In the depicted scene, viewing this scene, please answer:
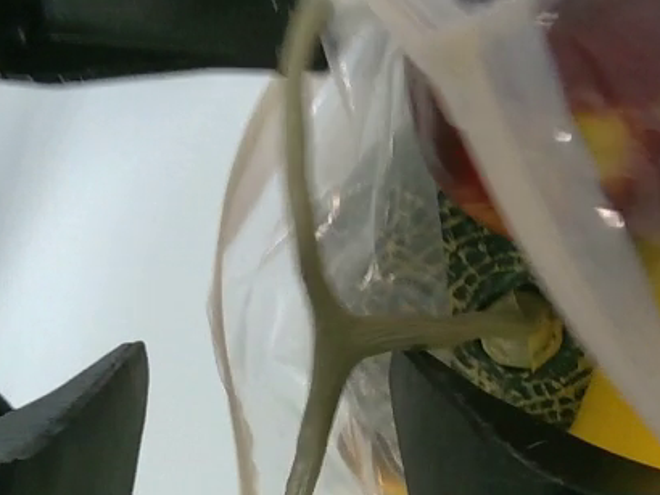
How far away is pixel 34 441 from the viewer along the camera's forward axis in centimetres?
8.0

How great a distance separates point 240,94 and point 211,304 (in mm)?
112

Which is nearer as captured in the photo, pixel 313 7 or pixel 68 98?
pixel 313 7

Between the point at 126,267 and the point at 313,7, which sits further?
the point at 126,267

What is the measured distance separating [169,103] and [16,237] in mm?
143

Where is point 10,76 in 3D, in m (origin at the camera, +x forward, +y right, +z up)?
(0.146, -0.078, 0.042)

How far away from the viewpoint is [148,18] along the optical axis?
0.493 feet

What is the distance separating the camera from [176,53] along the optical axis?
0.519 feet

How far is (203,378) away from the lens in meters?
0.338

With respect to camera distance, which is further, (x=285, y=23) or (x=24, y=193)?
(x=24, y=193)

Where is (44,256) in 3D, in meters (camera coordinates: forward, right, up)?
(0.378, -0.183, -0.004)

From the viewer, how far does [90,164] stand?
363mm

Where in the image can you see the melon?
(488, 277)

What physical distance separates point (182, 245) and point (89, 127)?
96mm

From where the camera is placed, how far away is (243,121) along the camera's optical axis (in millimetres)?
325

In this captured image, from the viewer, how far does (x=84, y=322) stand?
368mm

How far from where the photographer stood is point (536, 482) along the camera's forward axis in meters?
0.074

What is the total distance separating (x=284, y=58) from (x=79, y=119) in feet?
0.811
